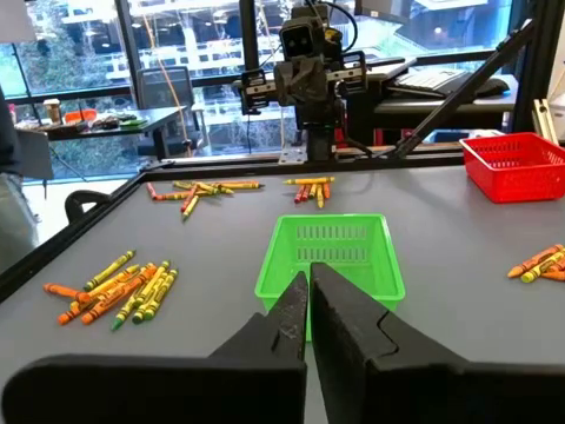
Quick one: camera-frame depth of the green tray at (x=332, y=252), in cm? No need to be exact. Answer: 43 centimeters
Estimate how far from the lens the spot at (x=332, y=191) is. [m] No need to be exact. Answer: 0.64 meters
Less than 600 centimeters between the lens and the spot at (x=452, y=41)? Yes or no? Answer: yes
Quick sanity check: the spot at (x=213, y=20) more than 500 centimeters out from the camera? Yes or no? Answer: no
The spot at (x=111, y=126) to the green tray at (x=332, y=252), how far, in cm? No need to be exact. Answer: 190 centimeters
